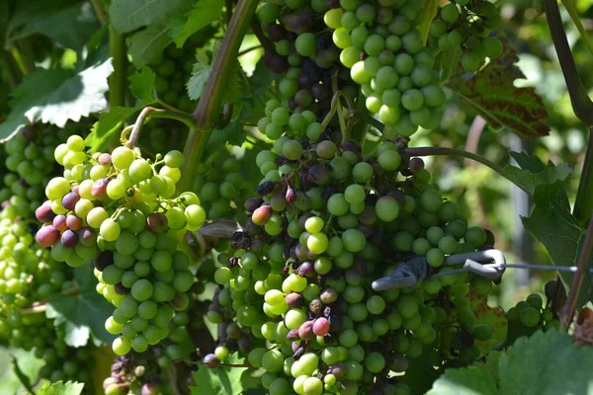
Query: Tell me the distance between the camera and the green leaf at (x=557, y=231). Give it in cm. Number only.
Result: 72.0
Query: Need depth of the grape cluster at (x=340, y=262) from the camera. Give it in cm. Number only.
Result: 65.5
Query: Are the camera and the vine stem at (x=462, y=154) more than 30cm apart?
Result: Yes
